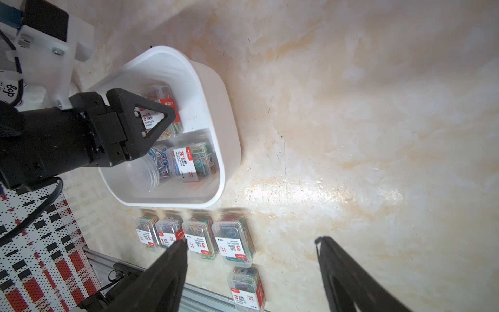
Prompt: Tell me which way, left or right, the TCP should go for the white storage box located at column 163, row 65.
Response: left

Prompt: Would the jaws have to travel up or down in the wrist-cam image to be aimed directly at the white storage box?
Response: up

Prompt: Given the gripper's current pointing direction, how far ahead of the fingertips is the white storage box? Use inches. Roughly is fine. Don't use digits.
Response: seven inches

